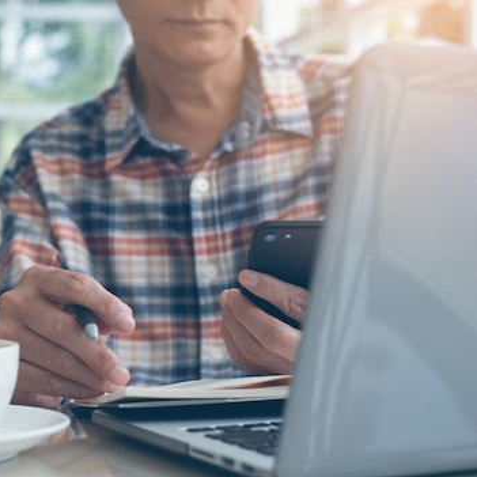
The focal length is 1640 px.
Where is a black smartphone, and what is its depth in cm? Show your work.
Position in the image: (284, 256)
Edges: (268, 313), (294, 220)
Apparent size = sqrt((294 - 268)**2 + (313 - 220)**2) = 97 px
Actual size ~ 6.8 cm
Distance from the camera = focal length * actual size / apparent size = 1640 * 6.8 / 97 = 115.0 cm
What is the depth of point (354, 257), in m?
0.90
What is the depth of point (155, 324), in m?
1.67
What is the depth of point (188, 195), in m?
1.70
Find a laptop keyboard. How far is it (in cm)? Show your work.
Position in the image: (246, 435)
Edges: (188, 430), (277, 438)
Apparent size = sqrt((277 - 188)**2 + (438 - 430)**2) = 89 px
Actual size ~ 5.7 cm
Distance from the camera = focal length * actual size / apparent size = 1640 * 5.7 / 89 = 105.0 cm
